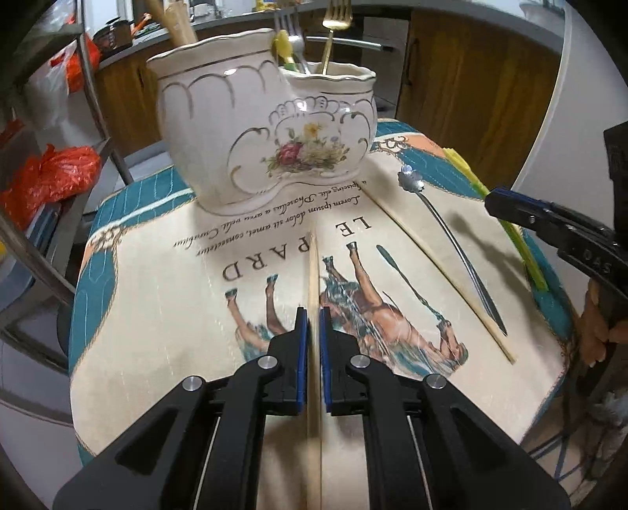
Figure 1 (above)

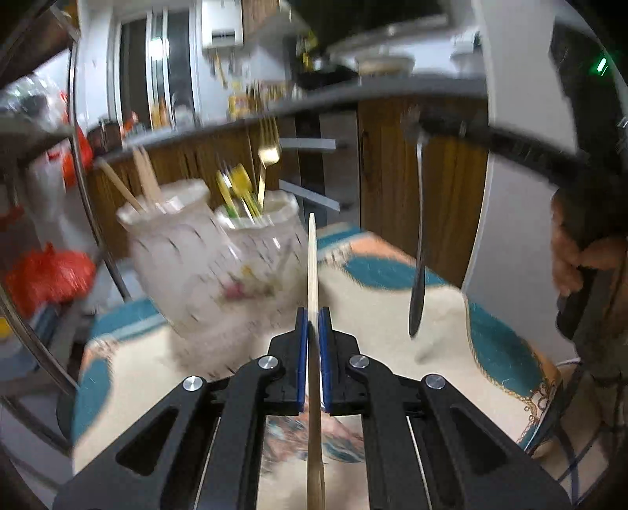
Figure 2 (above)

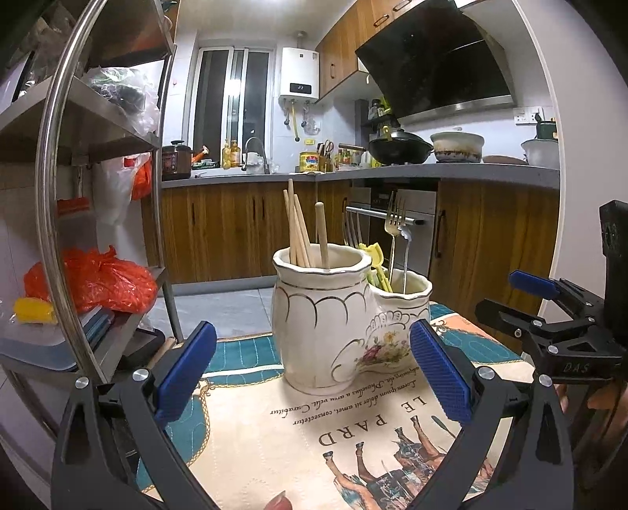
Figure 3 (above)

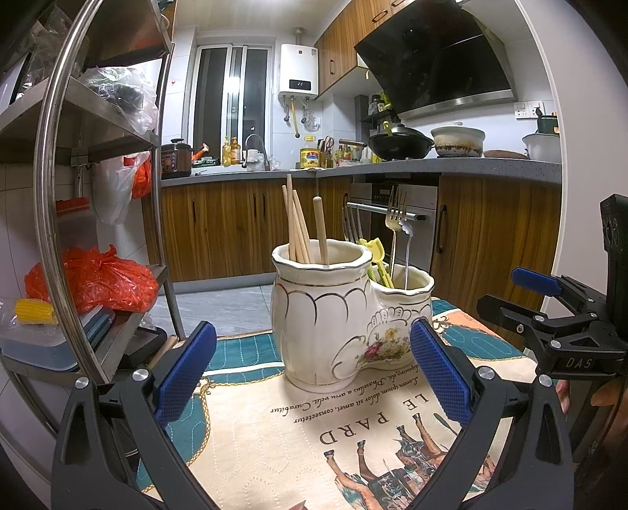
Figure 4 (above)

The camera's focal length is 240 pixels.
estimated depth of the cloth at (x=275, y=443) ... 14.9 centimeters
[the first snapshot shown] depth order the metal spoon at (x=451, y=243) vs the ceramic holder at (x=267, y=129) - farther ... the metal spoon
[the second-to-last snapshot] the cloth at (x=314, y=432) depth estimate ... 16.5 centimeters
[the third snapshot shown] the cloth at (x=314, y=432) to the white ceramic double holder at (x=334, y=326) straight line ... 9.7 centimeters
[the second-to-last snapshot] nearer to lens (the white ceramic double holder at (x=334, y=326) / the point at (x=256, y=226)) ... the white ceramic double holder at (x=334, y=326)
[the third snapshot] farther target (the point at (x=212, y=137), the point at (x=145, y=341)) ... the point at (x=212, y=137)
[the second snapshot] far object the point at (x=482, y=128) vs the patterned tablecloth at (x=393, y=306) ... the patterned tablecloth at (x=393, y=306)
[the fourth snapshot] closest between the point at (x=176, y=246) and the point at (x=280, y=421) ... the point at (x=280, y=421)
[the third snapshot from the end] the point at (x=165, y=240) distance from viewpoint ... 15.6 centimeters
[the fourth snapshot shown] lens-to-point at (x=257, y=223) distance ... 156.5 centimeters
